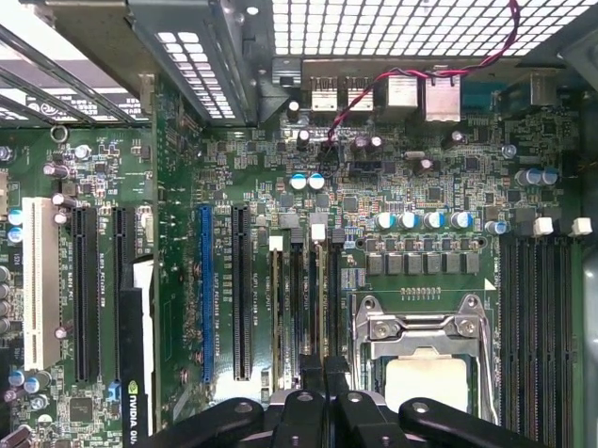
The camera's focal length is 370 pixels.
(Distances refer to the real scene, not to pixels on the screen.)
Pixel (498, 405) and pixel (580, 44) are 0.177 metres apart.
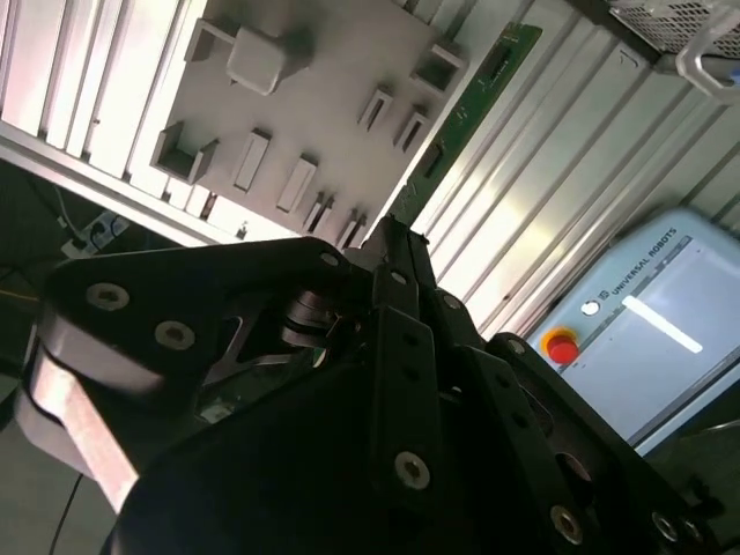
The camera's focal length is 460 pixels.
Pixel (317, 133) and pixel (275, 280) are 0.331 metres apart.
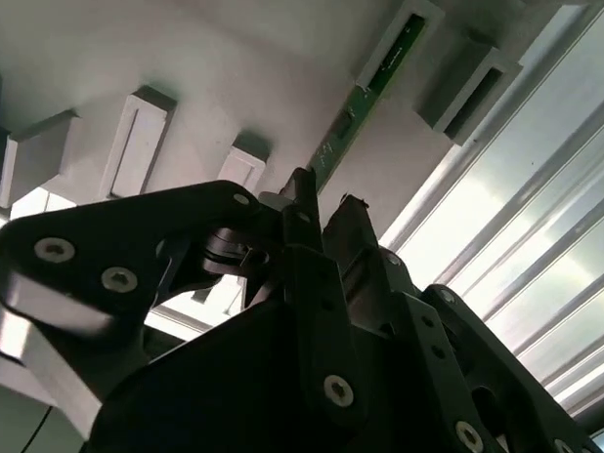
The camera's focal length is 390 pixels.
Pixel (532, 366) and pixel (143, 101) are 0.287 metres apart.
